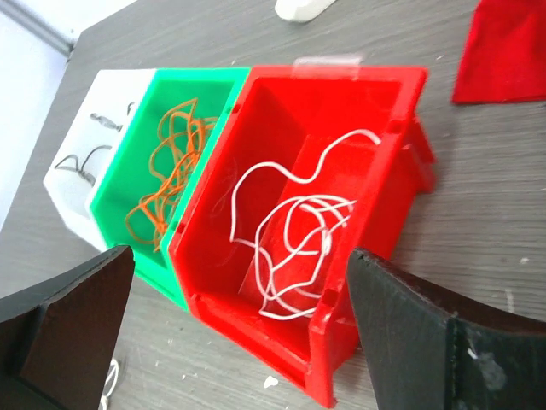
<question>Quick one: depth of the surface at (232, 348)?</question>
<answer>27.9 cm</answer>
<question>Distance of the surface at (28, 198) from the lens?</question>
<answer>58.5 cm</answer>
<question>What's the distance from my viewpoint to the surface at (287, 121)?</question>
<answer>28.5 cm</answer>
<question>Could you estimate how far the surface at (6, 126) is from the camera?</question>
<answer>69.4 cm</answer>
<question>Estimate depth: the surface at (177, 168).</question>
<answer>31.7 cm</answer>
